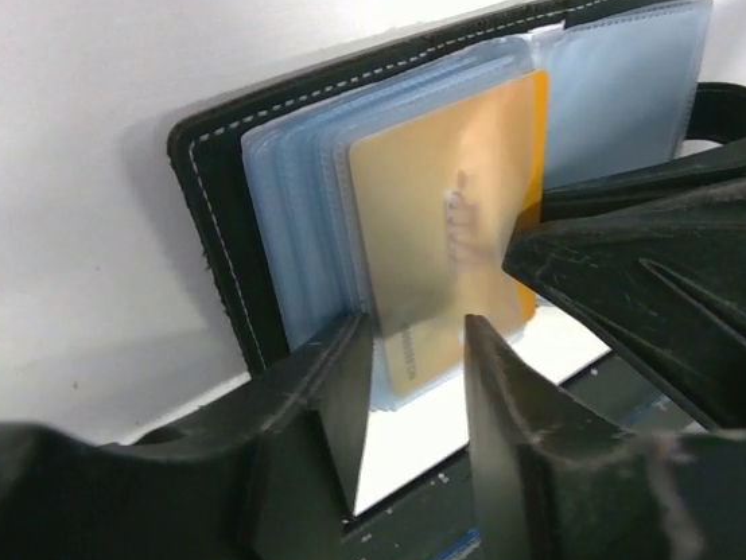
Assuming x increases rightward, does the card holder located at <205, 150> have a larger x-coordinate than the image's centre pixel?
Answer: No
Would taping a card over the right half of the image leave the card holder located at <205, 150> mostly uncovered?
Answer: Yes
